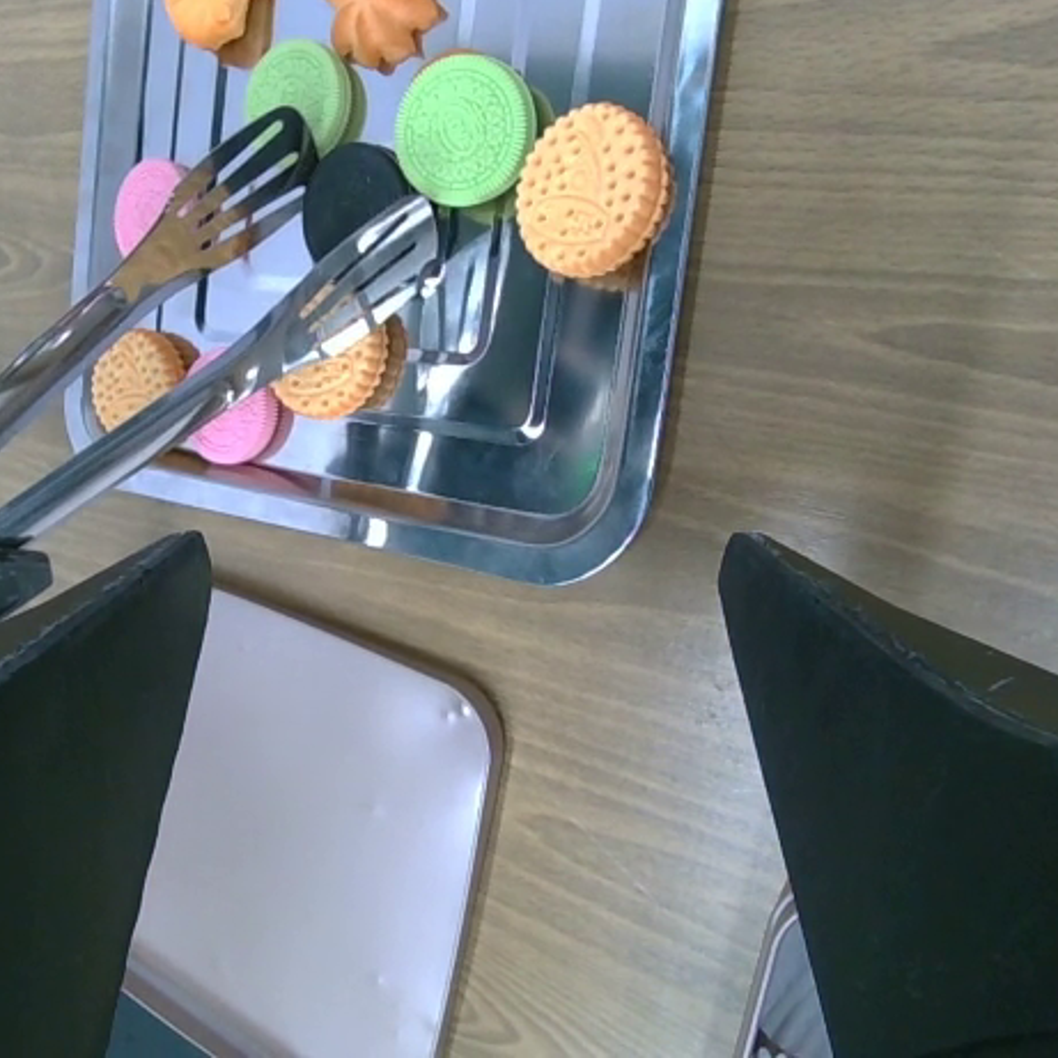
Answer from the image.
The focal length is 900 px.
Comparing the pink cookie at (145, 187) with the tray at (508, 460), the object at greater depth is the pink cookie.
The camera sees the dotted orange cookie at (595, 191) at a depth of 251 mm.
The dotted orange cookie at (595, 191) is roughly 47 mm across.
